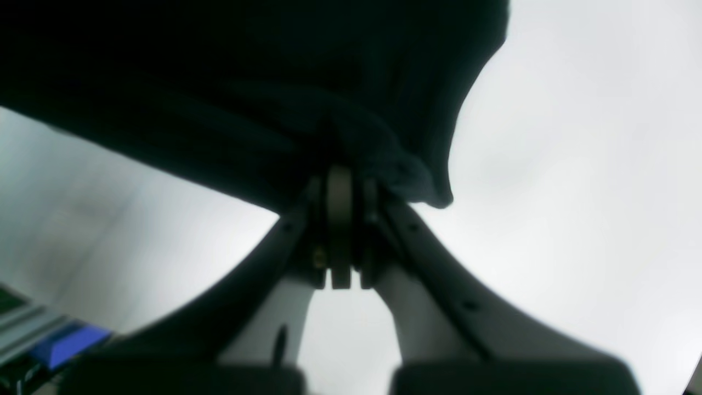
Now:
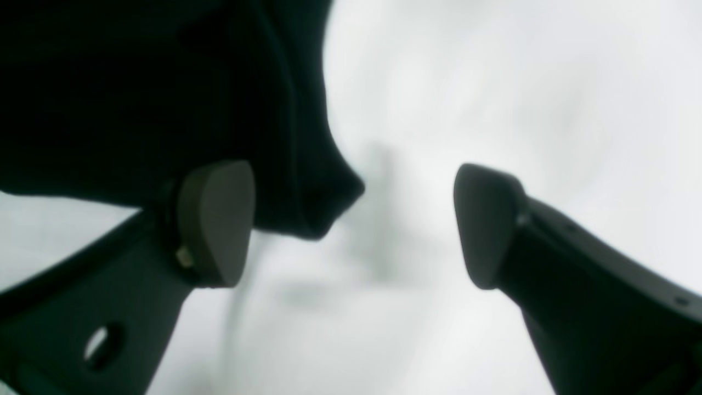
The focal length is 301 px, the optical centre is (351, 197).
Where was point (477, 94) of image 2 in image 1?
[461, 178]
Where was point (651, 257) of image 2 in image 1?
[546, 312]
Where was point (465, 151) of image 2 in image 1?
[446, 212]
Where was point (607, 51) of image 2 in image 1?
[542, 174]
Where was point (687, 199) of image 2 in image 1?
[572, 278]
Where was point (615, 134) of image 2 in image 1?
[537, 226]
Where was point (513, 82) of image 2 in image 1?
[484, 177]
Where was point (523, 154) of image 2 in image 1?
[481, 224]
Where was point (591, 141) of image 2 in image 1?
[522, 226]
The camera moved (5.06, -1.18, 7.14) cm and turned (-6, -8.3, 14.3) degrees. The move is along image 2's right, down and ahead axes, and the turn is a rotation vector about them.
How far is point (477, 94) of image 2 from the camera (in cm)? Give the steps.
Same point in image 1: (461, 178)
Lens distortion: small
With the camera's turn undone = (461, 178) rotated by (6, 8.3, -14.3) degrees = (502, 109)
Parallax in x = 502 - 477 = 25 px
Pixels from centre = 502 - 351 = 151 px
Depth = (focal length * move right - pixels from centre * move ahead) / parallax = (301 * 5.06 - 151 * 7.14) / 25 = (1523.06 - 1078.14) / 25 = 444.92 / 25 = 17.8 cm
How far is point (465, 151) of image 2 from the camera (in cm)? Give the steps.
Same point in image 1: (446, 212)
Lens distortion: small
With the camera's turn undone = (446, 212) rotated by (6, 8.3, -14.3) degrees = (494, 150)
Parallax in x = 494 - 465 = 29 px
Pixels from centre = 494 - 351 = 143 px
Depth = (focal length * move right - pixels from centre * move ahead) / parallax = (301 * 5.06 - 143 * 7.14) / 29 = (1523.06 - 1021.02) / 29 = 502.04 / 29 = 17.3 cm
